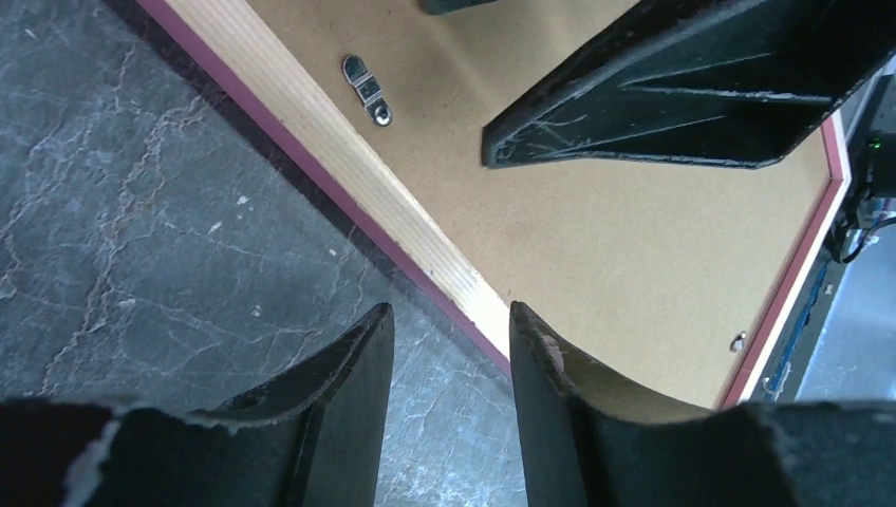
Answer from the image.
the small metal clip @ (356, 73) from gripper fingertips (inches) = 3.1
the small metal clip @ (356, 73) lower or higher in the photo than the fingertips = higher
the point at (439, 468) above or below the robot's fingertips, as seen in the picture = below
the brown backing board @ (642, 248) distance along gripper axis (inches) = 3.0
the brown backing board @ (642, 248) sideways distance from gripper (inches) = right by 4.0
